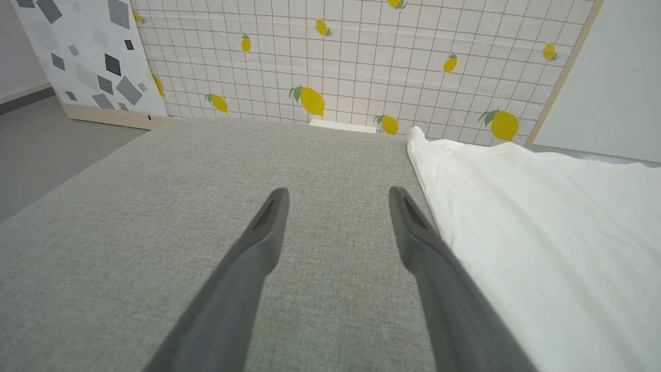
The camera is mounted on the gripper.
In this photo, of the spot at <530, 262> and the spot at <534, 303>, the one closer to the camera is the spot at <534, 303>.
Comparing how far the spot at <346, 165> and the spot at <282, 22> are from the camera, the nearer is the spot at <346, 165>.
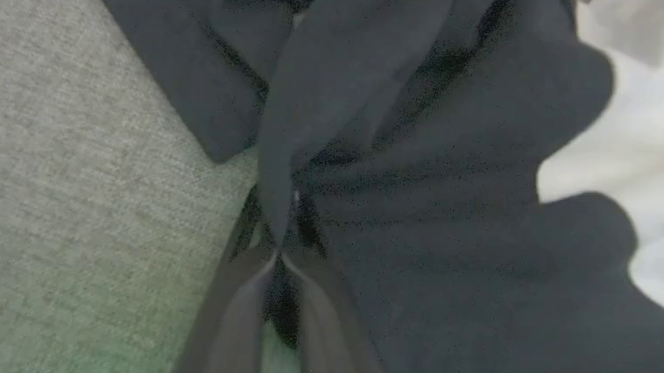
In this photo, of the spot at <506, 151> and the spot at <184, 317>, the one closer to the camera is the spot at <184, 317>.
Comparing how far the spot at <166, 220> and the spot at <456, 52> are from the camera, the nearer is the spot at <166, 220>.
